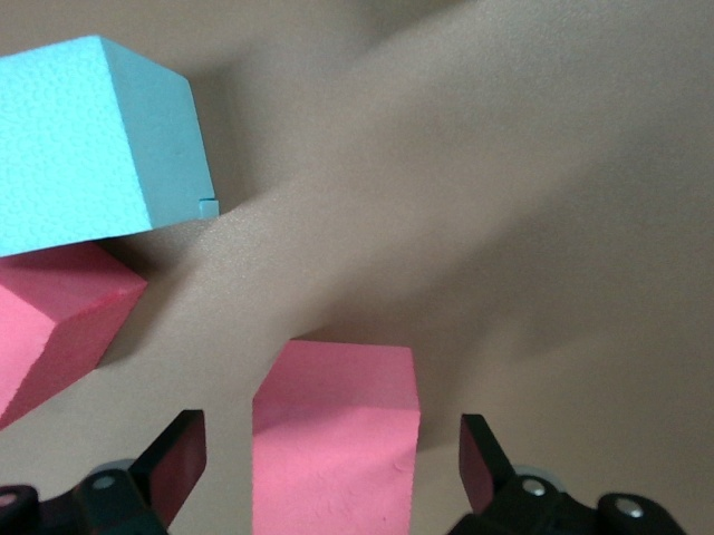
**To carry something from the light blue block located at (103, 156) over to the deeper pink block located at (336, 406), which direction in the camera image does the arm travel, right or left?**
Right

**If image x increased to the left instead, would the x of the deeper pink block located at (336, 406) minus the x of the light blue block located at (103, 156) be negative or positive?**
Negative

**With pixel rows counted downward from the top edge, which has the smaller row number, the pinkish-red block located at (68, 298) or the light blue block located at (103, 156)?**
The light blue block

